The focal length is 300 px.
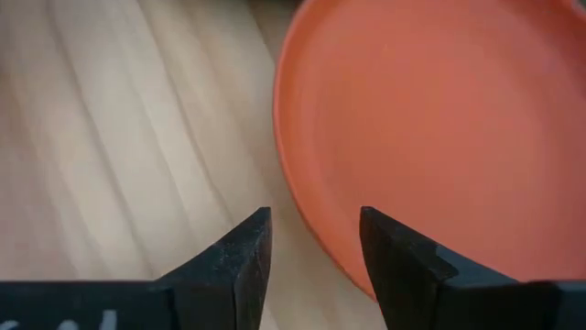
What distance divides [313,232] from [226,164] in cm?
5.5

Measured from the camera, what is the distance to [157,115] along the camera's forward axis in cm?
14.5

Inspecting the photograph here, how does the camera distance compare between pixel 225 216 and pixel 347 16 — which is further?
pixel 347 16

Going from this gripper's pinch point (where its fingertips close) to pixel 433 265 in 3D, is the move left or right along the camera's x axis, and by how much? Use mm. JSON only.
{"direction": "right", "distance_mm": 20}

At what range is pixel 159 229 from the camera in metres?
0.131

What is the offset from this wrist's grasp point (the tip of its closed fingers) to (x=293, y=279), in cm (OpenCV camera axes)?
(-1.0, 3.5, 3.2)

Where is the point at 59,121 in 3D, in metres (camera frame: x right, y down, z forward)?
(-0.104, -0.020, 0.132)

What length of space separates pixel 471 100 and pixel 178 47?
171mm

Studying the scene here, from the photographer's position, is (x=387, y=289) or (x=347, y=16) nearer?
(x=387, y=289)

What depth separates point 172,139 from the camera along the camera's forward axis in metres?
0.143

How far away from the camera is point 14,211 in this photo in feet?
0.390

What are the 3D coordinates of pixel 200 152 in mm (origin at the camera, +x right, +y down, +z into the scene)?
(-45, -7, 145)

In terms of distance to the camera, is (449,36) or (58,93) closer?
(58,93)

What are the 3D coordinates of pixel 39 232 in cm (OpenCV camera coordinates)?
(-10.2, 2.6, 11.9)

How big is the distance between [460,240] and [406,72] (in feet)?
0.318

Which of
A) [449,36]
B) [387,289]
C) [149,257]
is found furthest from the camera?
[449,36]

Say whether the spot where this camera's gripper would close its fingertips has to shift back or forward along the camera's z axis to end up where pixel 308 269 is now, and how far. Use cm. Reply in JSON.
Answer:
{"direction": "forward", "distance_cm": 3.5}

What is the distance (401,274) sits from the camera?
7.6 cm

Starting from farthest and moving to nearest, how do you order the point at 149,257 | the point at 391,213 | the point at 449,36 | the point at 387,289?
the point at 449,36 → the point at 391,213 → the point at 149,257 → the point at 387,289

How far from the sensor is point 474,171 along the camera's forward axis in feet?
0.549

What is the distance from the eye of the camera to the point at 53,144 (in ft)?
0.423

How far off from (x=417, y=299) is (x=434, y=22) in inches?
6.76

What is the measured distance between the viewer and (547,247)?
15.5 centimetres

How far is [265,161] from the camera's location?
6.00 inches

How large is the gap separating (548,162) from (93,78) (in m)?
0.248

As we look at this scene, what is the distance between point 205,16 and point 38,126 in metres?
0.099

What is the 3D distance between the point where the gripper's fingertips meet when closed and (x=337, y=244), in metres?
0.027
